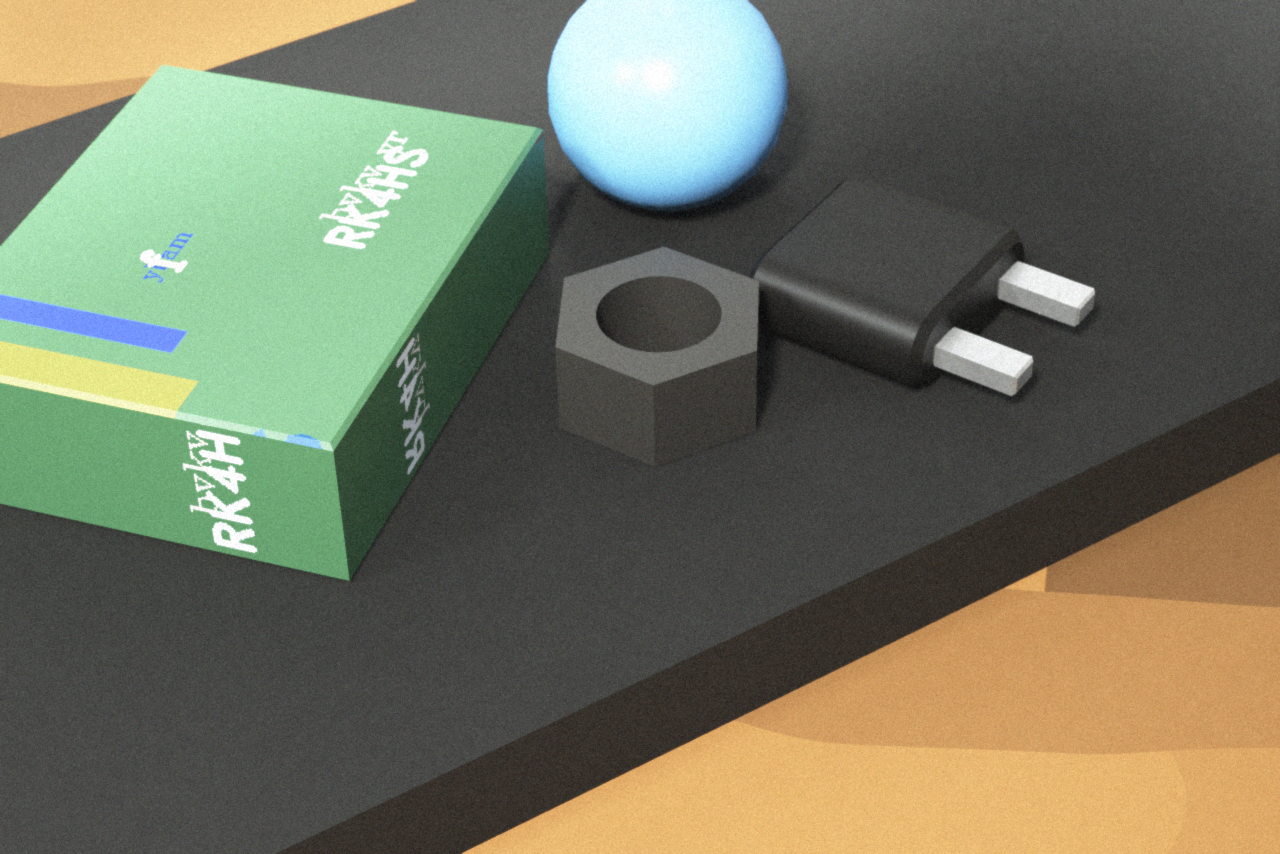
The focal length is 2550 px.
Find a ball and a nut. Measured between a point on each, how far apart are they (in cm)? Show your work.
Ball: pixel (667, 98), depth ≈ 43.4 cm
Nut: pixel (658, 387), depth ≈ 39.9 cm
Difference in the image plane ≈ 5.0 cm
Depth difference = 43.4 − 39.9 = 3.5 cm
Straight-line distance = √(difference in the image plane² + depth difference²) = √(5.0² + 3.5²) = 6.1 cm
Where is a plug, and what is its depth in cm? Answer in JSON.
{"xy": [906, 287], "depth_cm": 41.9}
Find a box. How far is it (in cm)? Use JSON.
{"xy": [258, 312], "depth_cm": 39.7}
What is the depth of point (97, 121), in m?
0.490
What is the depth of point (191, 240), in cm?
41.2
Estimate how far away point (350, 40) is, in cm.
51.2
